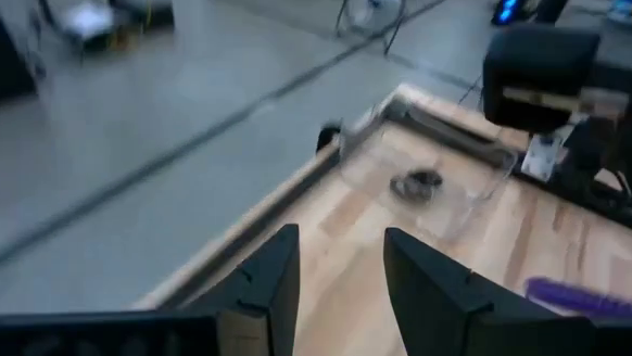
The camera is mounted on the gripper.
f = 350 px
Check whether the distance from the camera to the surface at <54, 77> is below 2 m. True or false?
Answer: false
Tell me the distance from the camera to the surface at <304, 119>. Answer in m. Round it. Digits only.
Answer: 2.3
distance from camera to the surface at <253, 24>? Answer in m. Round it. Digits only.
Answer: 3.3
How far back from the lens is the surface at <118, 75>? Answer in m. Round it. Digits only.
Answer: 2.5
I want to know how far the surface at <431, 176> is from the camera. Answer in m. Round it. Digits only.
Answer: 0.6
